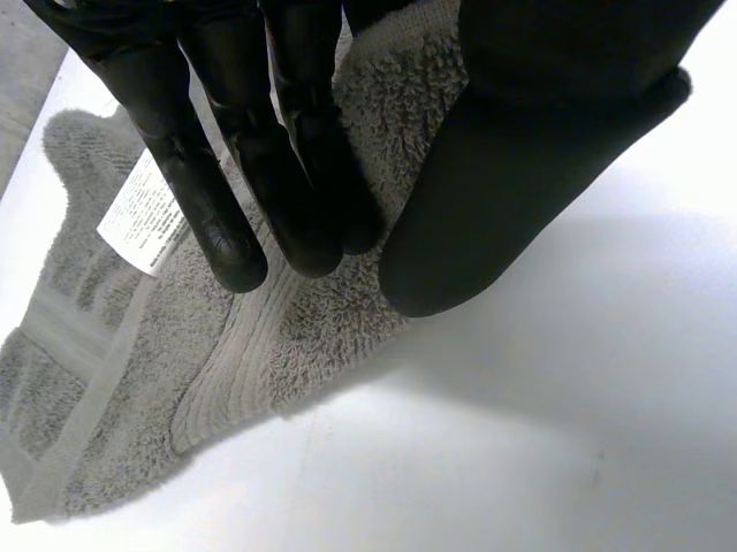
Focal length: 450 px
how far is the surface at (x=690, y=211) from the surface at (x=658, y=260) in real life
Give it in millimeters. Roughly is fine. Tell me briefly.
The distance from the surface at (x=658, y=260) to the surface at (x=690, y=211) is 17 mm.

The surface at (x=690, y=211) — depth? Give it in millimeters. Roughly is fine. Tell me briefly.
The distance from the camera to the surface at (x=690, y=211) is 127 mm.

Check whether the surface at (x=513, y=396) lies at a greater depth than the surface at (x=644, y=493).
Yep.

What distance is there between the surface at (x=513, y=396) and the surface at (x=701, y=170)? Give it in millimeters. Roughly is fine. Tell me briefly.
The 3D distance between the surface at (x=513, y=396) and the surface at (x=701, y=170) comes to 84 mm.

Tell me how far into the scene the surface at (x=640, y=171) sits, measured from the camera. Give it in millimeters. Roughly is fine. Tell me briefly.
The distance from the camera to the surface at (x=640, y=171) is 135 mm.

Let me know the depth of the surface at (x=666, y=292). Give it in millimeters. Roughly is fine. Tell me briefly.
The surface at (x=666, y=292) lies at roughly 124 mm from the camera.

